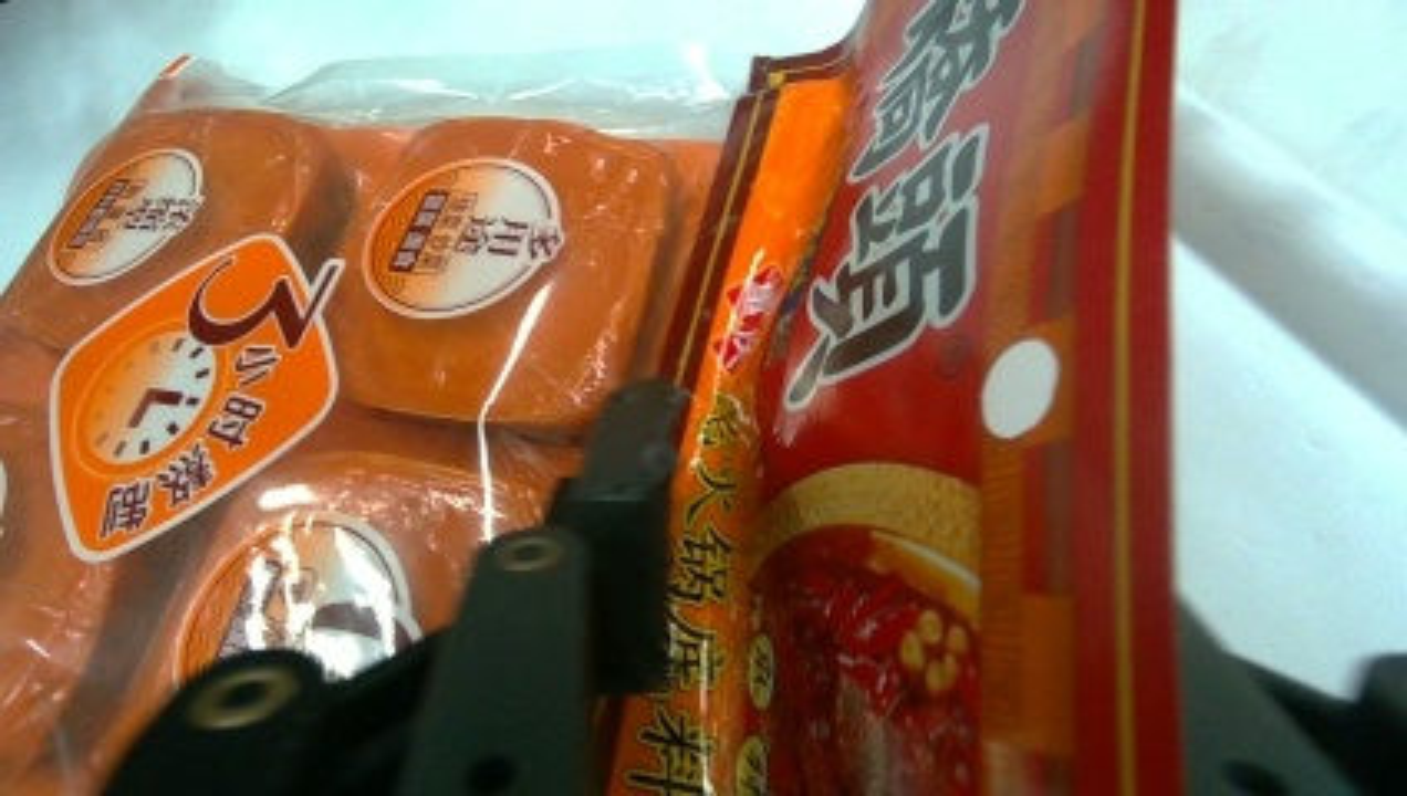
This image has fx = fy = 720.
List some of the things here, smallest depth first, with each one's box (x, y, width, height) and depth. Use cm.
orange plastic food package: [93, 418, 484, 351], 10.3 cm
orange plastic food package: [329, 119, 348, 309], 12.0 cm
orange plastic food package: [0, 106, 352, 246], 14.5 cm

